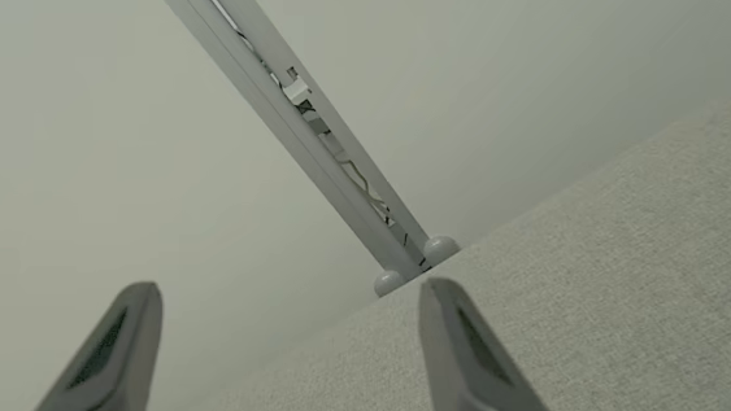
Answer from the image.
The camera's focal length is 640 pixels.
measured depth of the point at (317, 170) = 72.7 centimetres
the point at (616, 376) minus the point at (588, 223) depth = -11.4 centimetres
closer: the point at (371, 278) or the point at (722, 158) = the point at (722, 158)
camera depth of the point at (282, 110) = 69.9 centimetres
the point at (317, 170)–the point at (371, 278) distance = 15.4 centimetres
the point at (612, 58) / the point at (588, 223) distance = 35.9 centimetres
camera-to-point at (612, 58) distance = 69.9 centimetres
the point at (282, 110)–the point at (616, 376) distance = 49.1 centimetres
